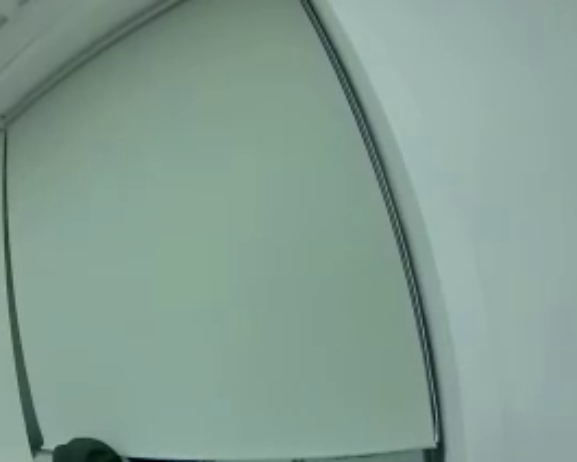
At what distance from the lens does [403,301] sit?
93.7cm

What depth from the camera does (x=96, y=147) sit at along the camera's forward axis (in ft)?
4.26

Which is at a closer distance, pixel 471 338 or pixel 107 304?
pixel 471 338

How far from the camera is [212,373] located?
984 mm

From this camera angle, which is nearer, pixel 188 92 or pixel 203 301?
pixel 203 301

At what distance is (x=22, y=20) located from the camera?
128.5cm

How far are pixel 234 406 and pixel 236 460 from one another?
0.19 m

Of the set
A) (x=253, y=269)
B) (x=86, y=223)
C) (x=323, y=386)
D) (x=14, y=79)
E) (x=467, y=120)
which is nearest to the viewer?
(x=467, y=120)

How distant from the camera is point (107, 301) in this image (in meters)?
1.12

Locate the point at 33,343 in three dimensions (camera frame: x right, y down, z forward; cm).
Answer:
(-117.4, 48.8, 116.5)

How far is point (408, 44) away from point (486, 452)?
1.02 m

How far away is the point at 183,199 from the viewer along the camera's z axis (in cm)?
114.4

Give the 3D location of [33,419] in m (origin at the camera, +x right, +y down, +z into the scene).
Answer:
(-1.192, 0.874, 1.080)

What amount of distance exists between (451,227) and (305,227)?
42.0 centimetres

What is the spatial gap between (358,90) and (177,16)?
3.007 feet

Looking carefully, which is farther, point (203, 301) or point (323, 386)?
point (203, 301)

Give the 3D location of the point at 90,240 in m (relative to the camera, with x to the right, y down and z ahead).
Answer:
(-0.805, 0.013, 1.199)

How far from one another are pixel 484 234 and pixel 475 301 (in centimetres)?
15.2

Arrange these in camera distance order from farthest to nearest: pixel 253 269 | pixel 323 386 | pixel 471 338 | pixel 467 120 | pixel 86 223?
1. pixel 86 223
2. pixel 253 269
3. pixel 323 386
4. pixel 467 120
5. pixel 471 338

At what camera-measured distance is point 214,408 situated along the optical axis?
954mm

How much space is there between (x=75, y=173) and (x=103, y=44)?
68.4cm

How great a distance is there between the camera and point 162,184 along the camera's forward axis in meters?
1.18

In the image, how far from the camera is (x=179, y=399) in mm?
982
